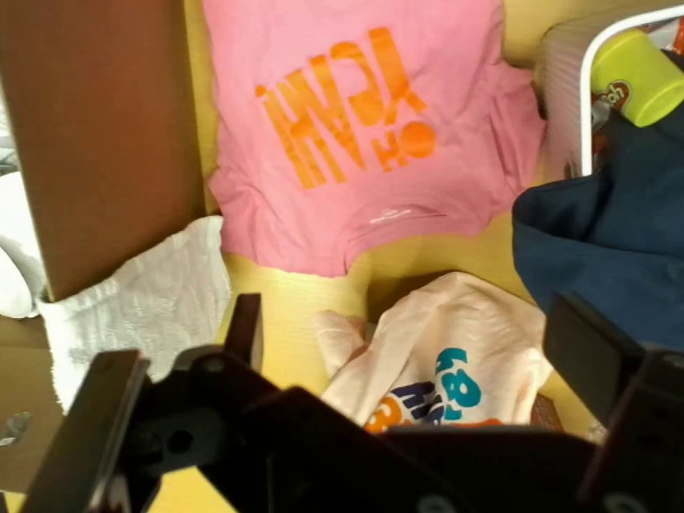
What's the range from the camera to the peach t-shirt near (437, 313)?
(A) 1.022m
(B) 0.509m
B
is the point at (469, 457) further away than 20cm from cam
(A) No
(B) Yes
A
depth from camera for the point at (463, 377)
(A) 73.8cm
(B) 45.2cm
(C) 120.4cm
B
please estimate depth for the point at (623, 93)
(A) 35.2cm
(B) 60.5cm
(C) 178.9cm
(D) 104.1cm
A
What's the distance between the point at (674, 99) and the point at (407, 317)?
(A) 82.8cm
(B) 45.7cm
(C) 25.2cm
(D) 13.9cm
C
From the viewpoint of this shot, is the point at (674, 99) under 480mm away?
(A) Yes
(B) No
A
